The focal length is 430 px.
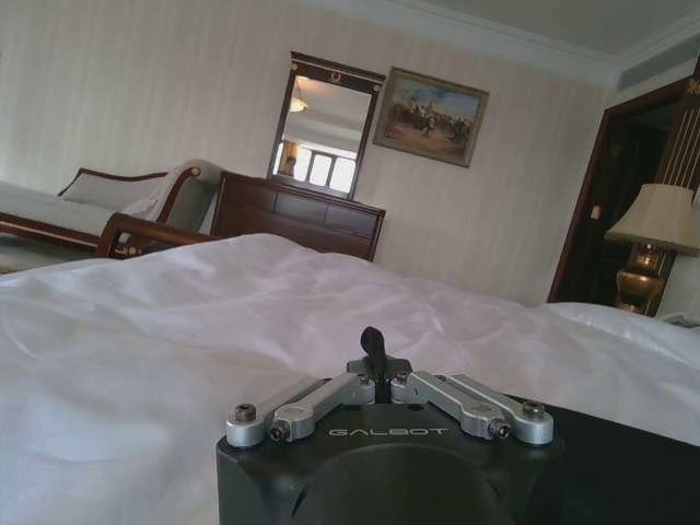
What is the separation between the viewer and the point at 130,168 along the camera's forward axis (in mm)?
3392

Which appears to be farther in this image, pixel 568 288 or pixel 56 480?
pixel 568 288

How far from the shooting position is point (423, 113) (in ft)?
11.252

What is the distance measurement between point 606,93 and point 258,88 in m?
2.802

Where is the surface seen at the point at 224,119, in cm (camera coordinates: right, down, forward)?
(-100.2, -116.4, 338.1)

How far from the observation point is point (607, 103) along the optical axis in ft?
11.375

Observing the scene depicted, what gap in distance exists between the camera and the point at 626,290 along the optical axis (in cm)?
231.3

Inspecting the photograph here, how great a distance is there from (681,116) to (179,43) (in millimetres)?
3492

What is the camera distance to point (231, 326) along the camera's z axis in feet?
1.423

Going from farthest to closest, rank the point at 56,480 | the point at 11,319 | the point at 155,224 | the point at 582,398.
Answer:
the point at 155,224 > the point at 582,398 > the point at 11,319 > the point at 56,480

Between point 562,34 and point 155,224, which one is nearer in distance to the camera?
point 155,224

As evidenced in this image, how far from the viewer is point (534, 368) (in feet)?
1.989

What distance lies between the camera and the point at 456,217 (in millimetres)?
3552

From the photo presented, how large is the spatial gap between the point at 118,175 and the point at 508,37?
3.273m

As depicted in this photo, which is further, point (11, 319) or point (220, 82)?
point (220, 82)

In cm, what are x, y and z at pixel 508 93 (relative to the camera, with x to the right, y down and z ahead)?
(125.3, -140.0, 344.8)

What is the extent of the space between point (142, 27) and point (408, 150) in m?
2.250

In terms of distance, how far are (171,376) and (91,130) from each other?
149.41 inches

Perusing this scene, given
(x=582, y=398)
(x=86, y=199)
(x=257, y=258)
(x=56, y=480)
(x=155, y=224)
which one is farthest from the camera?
(x=86, y=199)

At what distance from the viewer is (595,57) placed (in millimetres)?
3406

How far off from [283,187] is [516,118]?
6.494ft

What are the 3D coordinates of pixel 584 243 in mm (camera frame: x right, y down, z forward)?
(1876, -196, 3461)

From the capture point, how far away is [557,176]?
354.2cm
